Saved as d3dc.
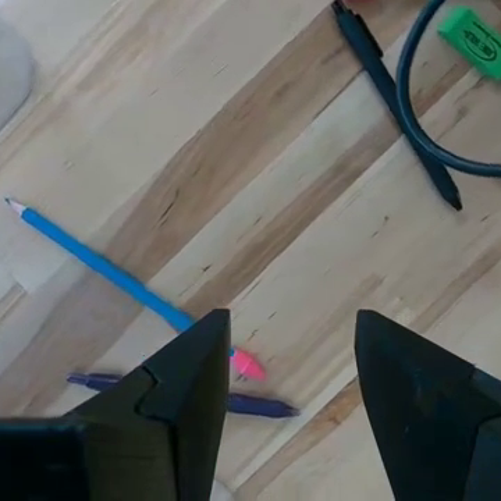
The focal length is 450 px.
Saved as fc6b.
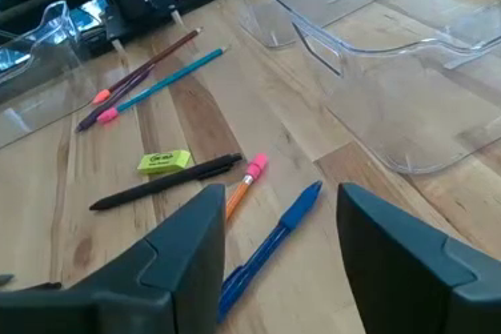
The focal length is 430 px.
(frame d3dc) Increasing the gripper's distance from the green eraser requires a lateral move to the left.
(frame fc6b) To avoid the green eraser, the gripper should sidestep right.
